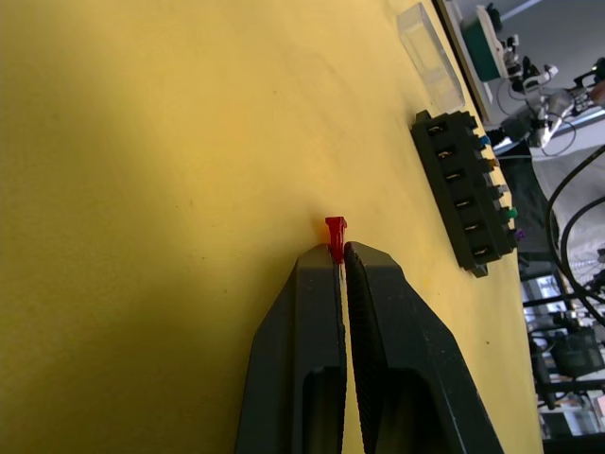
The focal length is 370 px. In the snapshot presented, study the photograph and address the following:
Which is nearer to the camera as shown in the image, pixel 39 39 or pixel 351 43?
pixel 39 39

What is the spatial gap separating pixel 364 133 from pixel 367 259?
3.82 inches

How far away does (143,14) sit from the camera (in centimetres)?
8.2

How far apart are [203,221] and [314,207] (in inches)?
1.69

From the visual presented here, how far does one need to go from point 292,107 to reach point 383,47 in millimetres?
157

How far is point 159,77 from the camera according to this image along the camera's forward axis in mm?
81

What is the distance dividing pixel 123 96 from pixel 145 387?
54 millimetres

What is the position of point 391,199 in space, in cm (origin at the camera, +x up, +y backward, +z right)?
(1.0, -16.9, 4.1)

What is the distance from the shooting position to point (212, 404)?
6.7 centimetres

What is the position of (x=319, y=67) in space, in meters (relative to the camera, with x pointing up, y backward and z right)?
(0.062, -0.148, 0.008)

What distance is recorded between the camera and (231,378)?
72mm

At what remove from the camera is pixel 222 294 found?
0.251 ft

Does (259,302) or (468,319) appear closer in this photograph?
(259,302)

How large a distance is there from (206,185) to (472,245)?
0.186 meters

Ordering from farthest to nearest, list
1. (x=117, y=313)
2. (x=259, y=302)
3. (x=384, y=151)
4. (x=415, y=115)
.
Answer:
(x=415, y=115)
(x=384, y=151)
(x=259, y=302)
(x=117, y=313)

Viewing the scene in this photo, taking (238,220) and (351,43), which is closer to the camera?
(238,220)

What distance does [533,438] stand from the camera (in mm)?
234

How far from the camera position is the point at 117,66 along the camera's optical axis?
0.073 meters

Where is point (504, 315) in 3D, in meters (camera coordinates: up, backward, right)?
(-0.074, -0.286, 0.160)

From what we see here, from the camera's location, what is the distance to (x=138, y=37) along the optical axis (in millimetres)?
80

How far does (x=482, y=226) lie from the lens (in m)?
0.218

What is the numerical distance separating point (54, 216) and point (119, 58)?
0.036 m

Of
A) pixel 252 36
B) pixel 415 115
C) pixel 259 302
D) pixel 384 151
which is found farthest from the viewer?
pixel 415 115
